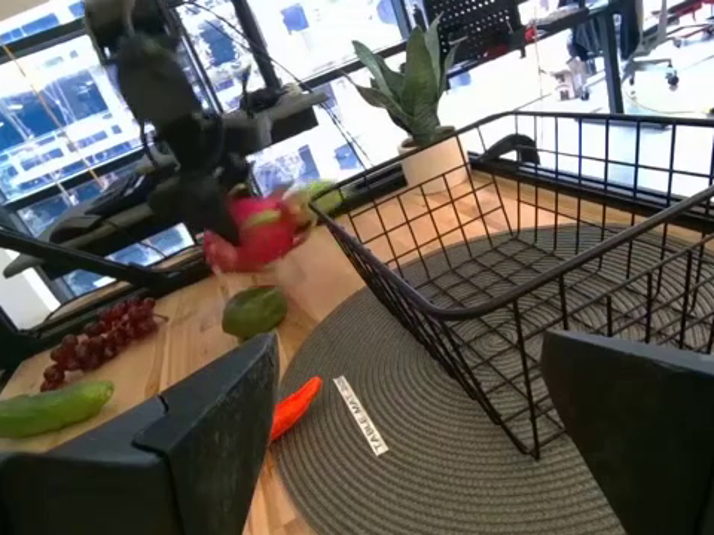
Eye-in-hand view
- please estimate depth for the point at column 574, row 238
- Around 0.474 meters
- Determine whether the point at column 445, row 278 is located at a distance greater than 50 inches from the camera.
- No
